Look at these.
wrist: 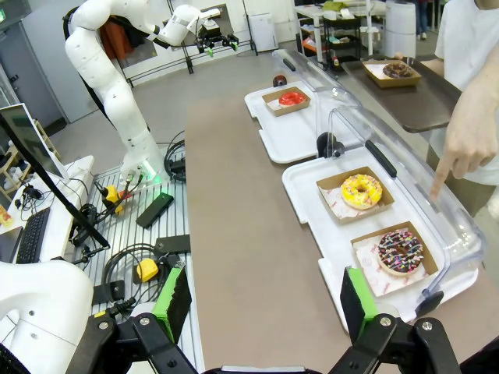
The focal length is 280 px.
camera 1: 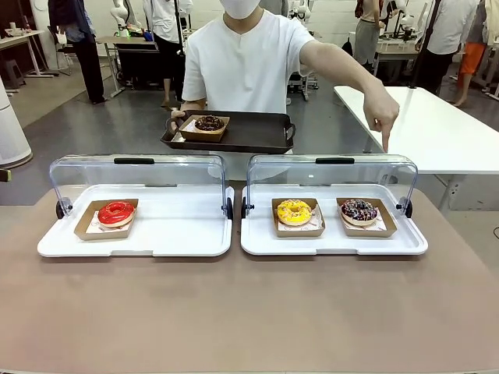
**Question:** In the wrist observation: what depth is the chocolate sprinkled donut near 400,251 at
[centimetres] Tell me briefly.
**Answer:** Depth: 48.2 centimetres.

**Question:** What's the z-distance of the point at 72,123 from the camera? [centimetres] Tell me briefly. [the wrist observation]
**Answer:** Maybe 386.4 centimetres.

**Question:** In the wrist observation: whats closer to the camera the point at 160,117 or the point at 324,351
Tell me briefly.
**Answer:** The point at 324,351.

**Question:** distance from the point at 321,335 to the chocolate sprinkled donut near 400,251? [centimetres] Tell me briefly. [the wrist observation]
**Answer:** Around 21.8 centimetres.

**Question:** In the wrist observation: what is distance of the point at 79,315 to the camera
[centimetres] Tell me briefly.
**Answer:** Maybe 34.1 centimetres.

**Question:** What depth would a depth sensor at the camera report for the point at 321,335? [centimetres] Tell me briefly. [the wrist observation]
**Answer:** Maybe 44.7 centimetres.

